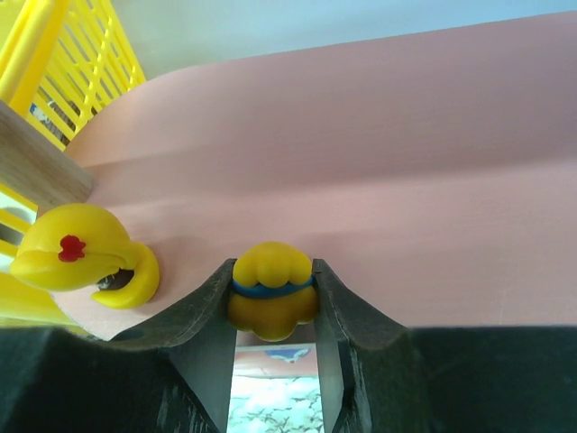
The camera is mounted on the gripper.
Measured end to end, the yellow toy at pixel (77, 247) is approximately 2in.
